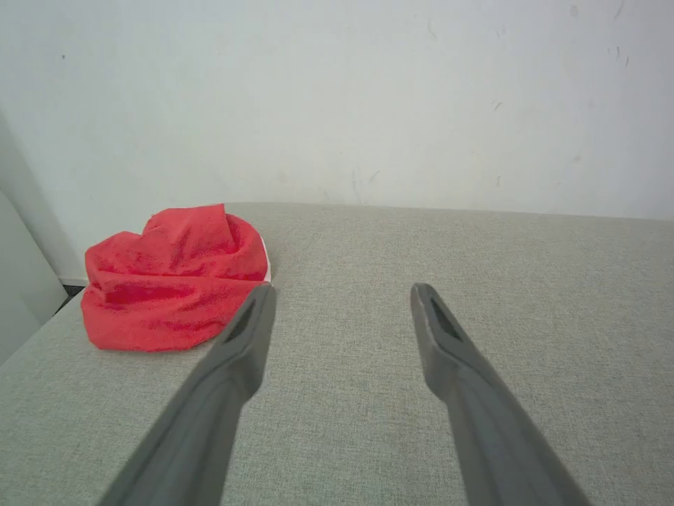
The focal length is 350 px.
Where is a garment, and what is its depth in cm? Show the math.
Pixel: (175, 275)
Endpoints: (84, 325), (260, 238)
Size in pixels = sqrt((260 - 84)**2 + (325 - 238)**2) = 196 px
Real size ~ 17.4 cm
Distance from the camera = focal length * real size / size in pixels = 350 * 17.4 / 196 = 31.1 cm
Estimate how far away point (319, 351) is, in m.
0.28
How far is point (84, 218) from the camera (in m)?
0.81
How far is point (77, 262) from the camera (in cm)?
89.3
